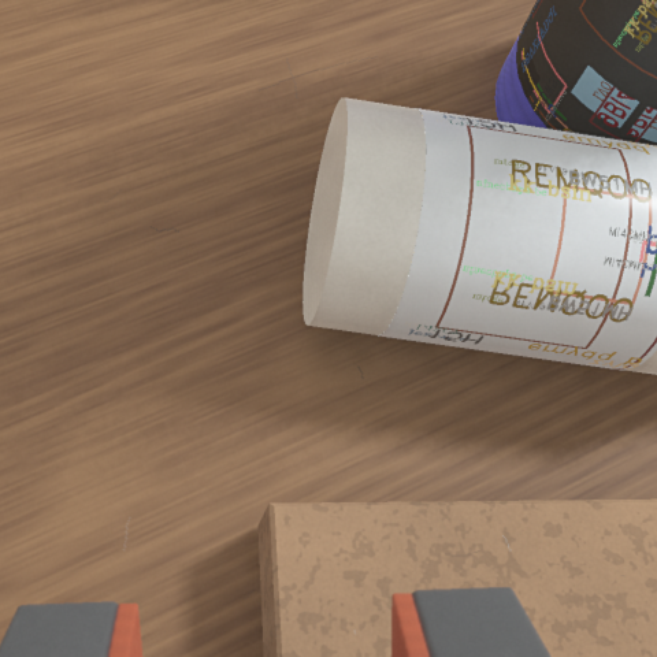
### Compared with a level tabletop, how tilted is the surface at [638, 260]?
34 degrees

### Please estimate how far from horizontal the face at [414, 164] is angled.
6 degrees

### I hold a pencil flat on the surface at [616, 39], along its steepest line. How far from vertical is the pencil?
0 degrees

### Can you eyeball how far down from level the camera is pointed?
62 degrees

